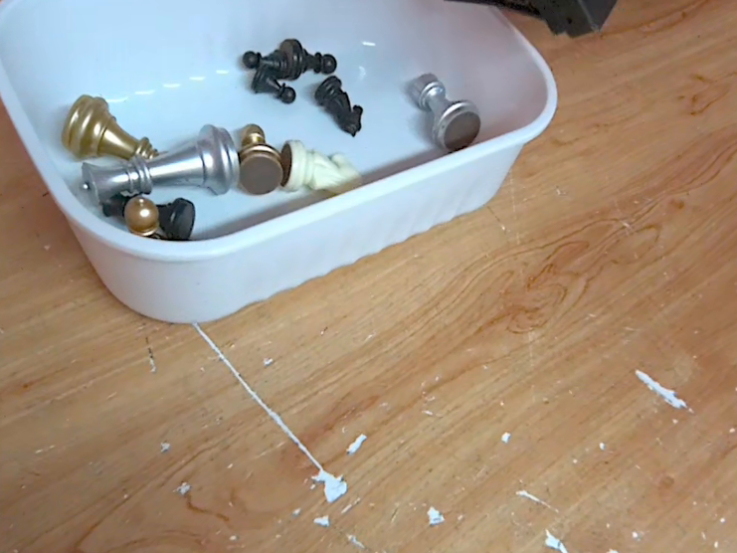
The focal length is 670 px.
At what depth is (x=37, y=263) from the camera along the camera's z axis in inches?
11.97

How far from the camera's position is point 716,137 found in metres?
0.464

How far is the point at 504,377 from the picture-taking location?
1.033 feet

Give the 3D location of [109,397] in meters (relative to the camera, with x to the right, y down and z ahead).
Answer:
(-0.104, 0.046, 0.273)

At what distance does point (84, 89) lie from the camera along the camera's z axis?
345 mm

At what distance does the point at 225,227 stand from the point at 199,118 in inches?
2.81

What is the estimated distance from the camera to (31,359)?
27.7cm

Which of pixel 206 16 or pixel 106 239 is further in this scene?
pixel 206 16

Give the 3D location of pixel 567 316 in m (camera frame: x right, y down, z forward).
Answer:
(0.104, 0.020, 0.344)

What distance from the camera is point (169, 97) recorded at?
0.372 metres

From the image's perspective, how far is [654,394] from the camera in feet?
1.067

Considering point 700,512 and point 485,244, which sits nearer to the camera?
point 700,512

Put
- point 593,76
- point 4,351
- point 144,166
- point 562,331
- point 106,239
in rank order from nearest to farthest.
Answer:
point 106,239 → point 4,351 → point 144,166 → point 562,331 → point 593,76

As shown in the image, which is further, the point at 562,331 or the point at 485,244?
the point at 485,244

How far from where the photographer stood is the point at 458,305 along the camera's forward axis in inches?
13.21

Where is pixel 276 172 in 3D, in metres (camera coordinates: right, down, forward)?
(-0.045, -0.047, 0.338)

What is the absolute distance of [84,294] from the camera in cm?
29.9

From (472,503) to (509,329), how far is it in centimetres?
9.1

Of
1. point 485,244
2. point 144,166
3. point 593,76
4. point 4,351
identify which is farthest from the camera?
point 593,76

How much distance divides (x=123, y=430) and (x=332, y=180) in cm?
15.4

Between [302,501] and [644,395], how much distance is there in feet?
0.581

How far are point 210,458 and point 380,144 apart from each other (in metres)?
0.195

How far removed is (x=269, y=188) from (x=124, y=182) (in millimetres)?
68
